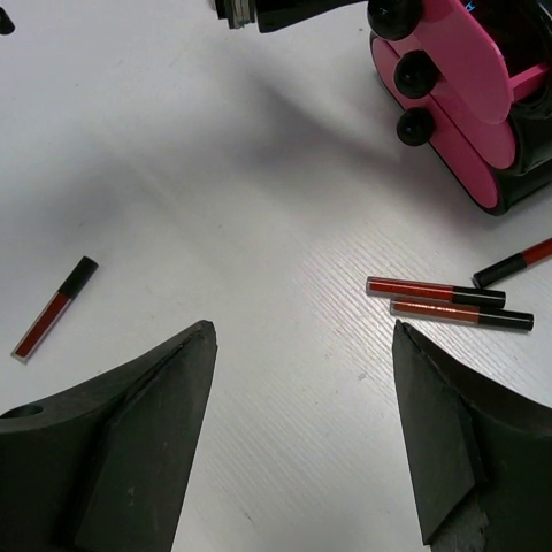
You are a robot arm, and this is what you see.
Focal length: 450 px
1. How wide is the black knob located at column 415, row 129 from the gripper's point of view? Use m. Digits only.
0.030
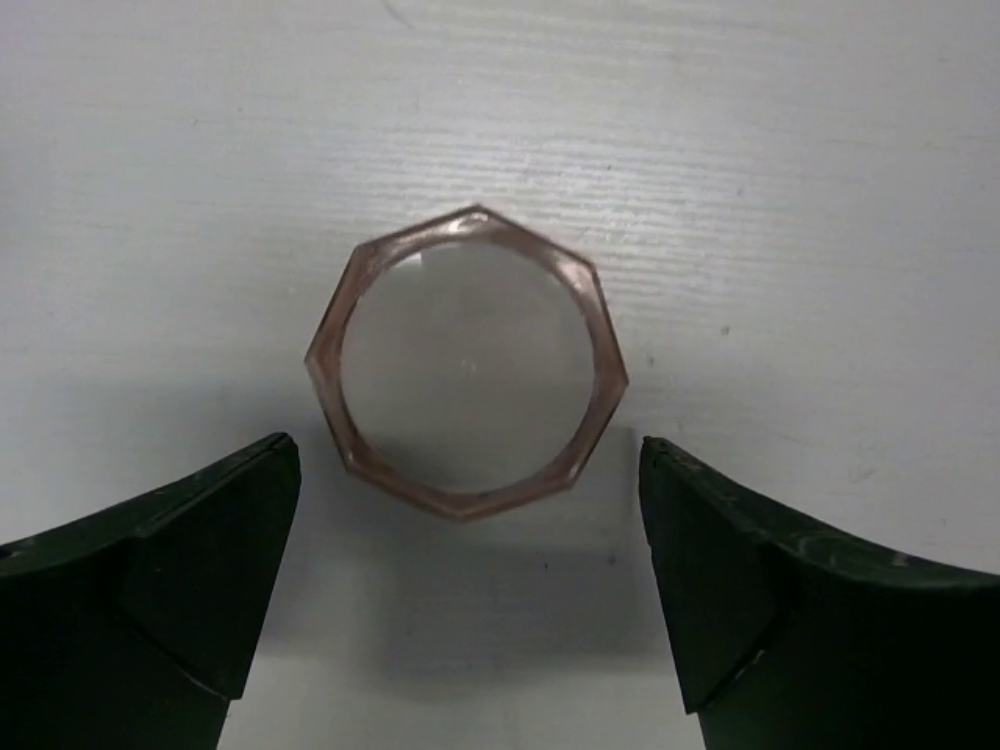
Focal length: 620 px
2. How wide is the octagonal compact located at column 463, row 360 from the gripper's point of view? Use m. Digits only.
0.074
